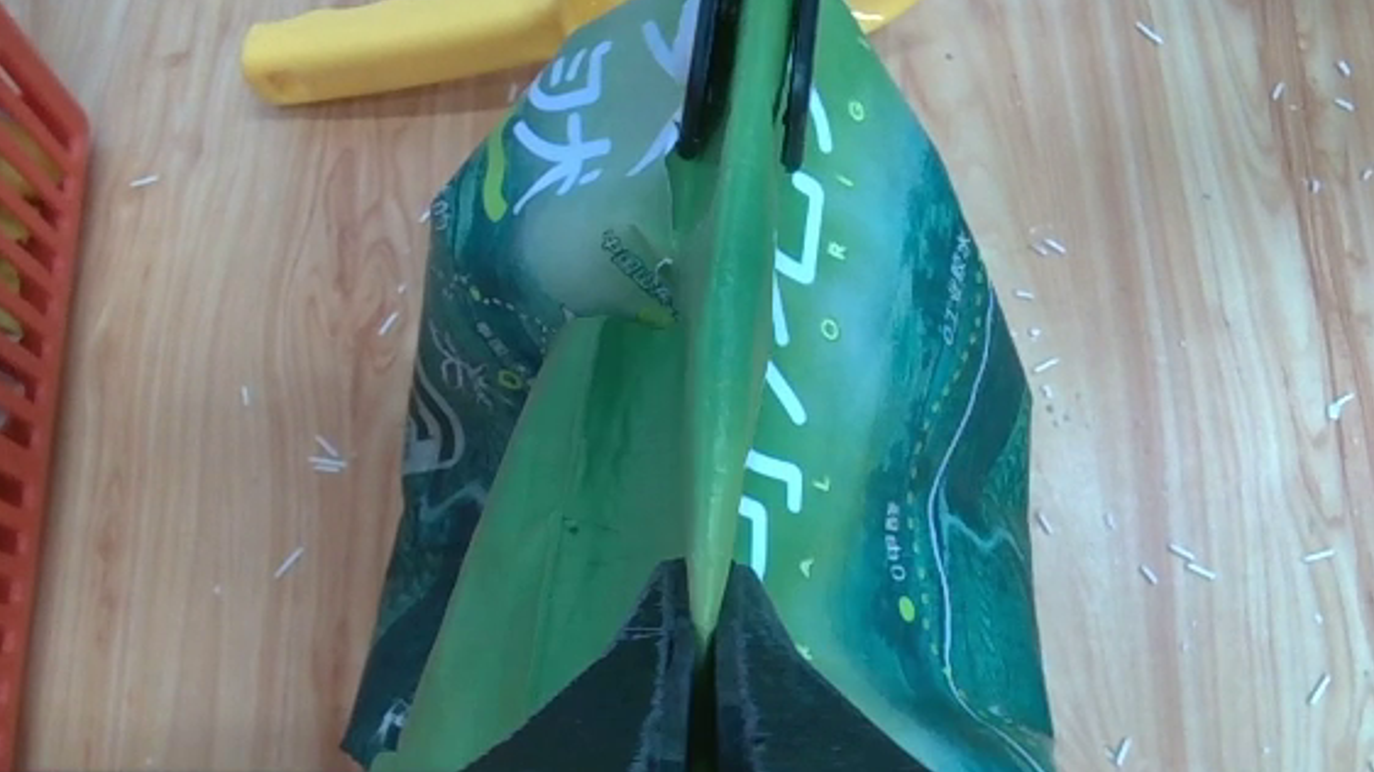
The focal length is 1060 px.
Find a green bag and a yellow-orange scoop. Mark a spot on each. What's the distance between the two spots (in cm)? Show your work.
Green bag: pixel (720, 379), depth ≈ 13.1 cm
Yellow-orange scoop: pixel (409, 40), depth ≈ 33.6 cm
Difference in the image plane ≈ 15.9 cm
Depth difference = 33.6 − 13.1 = 20.5 cm
Distance = √(difference in the image plane² + depth difference²) = √(15.9² + 20.5²) = 25.9 cm
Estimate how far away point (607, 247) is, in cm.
17.4
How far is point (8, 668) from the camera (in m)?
0.30
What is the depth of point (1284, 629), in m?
0.30
